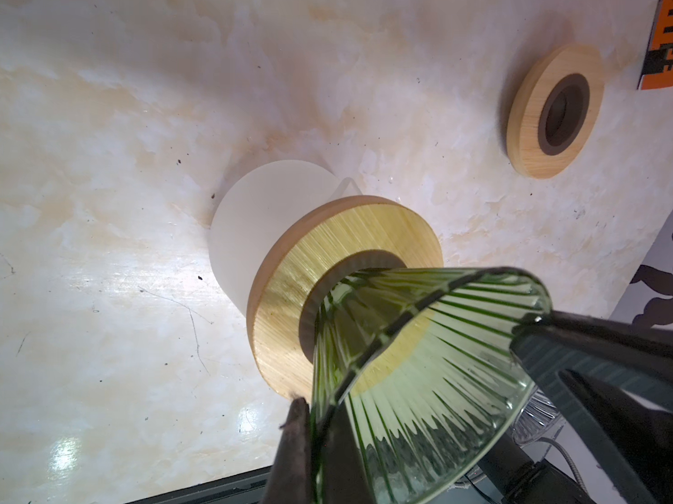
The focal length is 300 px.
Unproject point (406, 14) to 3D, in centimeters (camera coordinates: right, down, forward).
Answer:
(4.5, -14.6, 20.0)

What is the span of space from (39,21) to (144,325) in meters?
0.160

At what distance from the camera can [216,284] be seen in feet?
0.682

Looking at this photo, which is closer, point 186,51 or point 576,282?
point 186,51

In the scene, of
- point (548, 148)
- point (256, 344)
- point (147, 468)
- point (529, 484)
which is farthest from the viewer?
point (529, 484)

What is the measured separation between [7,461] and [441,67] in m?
0.391

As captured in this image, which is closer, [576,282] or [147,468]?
[147,468]

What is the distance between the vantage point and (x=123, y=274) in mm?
176

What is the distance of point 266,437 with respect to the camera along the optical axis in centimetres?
29.1

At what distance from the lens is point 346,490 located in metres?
0.061

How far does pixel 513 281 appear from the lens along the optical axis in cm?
10.9

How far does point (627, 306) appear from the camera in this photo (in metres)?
0.618

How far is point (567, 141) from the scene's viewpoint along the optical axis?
285 mm

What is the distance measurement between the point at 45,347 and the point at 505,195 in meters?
0.389

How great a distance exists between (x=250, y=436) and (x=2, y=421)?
177 millimetres

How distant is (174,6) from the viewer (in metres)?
0.142

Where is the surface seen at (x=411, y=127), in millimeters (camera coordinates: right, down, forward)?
(56, -89, 235)

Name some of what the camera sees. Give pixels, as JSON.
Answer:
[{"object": "frosted white cup", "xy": [258, 226]}, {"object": "wooden ring", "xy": [296, 291]}]
